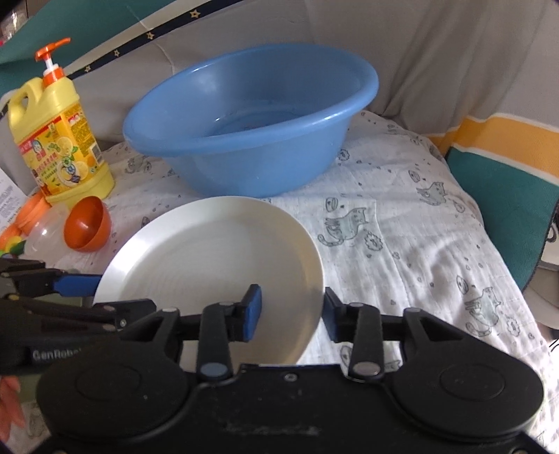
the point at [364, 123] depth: 32.4 centimeters
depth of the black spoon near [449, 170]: not found
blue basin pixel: [252, 118]
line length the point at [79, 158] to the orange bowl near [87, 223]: 10.3 centimeters
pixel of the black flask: not visible
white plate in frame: Y
